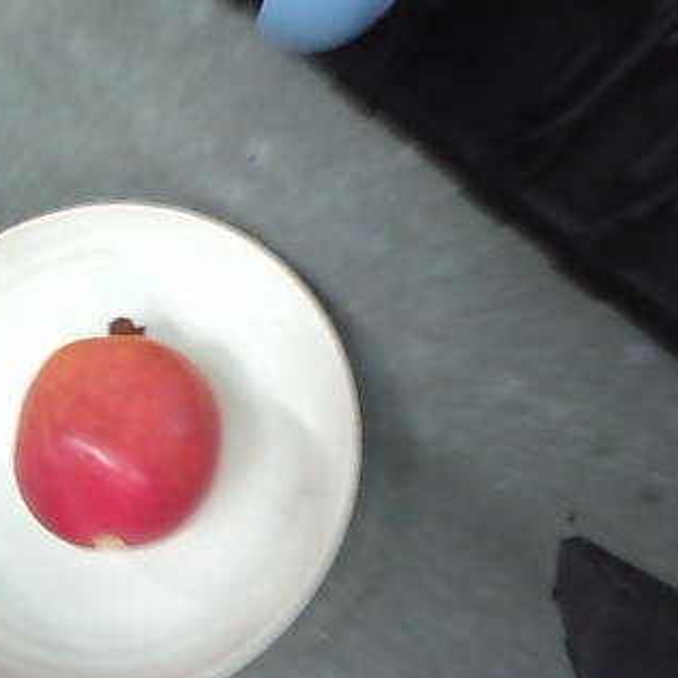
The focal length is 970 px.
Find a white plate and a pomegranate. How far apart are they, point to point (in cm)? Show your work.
White plate: pixel (56, 627), depth ≈ 37.8 cm
Pomegranate: pixel (119, 434), depth ≈ 32.8 cm
Difference across the image ≈ 8.5 cm
Depth difference = 37.8 − 32.8 = 5.0 cm
Straight-line distance = √(difference across the image² + depth difference²) = √(8.5² + 5.0²) = 9.9 cm
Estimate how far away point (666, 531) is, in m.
0.367
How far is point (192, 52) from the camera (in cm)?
45.8
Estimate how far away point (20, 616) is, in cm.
38.0
